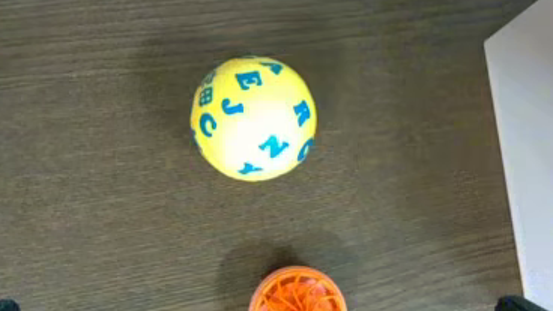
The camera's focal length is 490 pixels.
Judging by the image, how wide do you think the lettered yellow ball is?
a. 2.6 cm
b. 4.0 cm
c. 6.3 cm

c.

